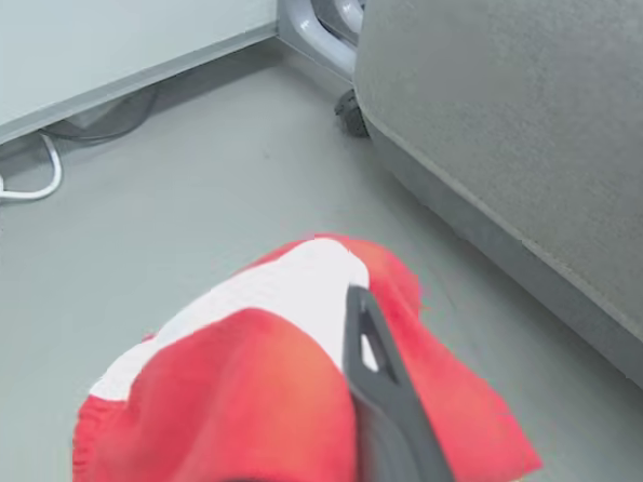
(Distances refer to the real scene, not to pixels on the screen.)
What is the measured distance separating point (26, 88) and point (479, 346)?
517 millimetres

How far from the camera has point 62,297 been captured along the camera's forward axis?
0.516 m

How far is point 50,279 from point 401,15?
41.0cm

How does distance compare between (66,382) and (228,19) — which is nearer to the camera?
(66,382)

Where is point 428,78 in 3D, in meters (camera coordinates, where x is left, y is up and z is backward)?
(-0.089, 0.135, -0.439)

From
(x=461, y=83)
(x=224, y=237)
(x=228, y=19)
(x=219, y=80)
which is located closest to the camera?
(x=461, y=83)

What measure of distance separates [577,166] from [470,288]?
0.213m

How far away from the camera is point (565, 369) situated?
49.0cm

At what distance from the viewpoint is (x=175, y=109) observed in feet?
2.301

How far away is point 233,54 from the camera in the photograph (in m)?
0.788

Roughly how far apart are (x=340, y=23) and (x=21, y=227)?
47.9 centimetres

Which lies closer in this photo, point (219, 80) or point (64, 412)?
point (64, 412)

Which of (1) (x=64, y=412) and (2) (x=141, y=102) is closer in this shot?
(1) (x=64, y=412)

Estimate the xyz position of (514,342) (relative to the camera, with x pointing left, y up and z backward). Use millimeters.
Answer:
(-192, -100, -508)

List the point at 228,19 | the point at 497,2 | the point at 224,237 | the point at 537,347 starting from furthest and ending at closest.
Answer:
1. the point at 228,19
2. the point at 224,237
3. the point at 537,347
4. the point at 497,2

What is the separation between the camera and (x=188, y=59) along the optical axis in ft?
2.134

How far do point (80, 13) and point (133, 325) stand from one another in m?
0.310

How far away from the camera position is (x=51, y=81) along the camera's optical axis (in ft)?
1.822

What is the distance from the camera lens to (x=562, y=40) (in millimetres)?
336

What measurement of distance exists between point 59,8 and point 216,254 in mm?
276

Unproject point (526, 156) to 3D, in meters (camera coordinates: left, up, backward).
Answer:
(-0.154, 0.063, -0.390)

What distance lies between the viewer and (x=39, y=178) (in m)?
0.611

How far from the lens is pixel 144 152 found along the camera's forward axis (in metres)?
0.648
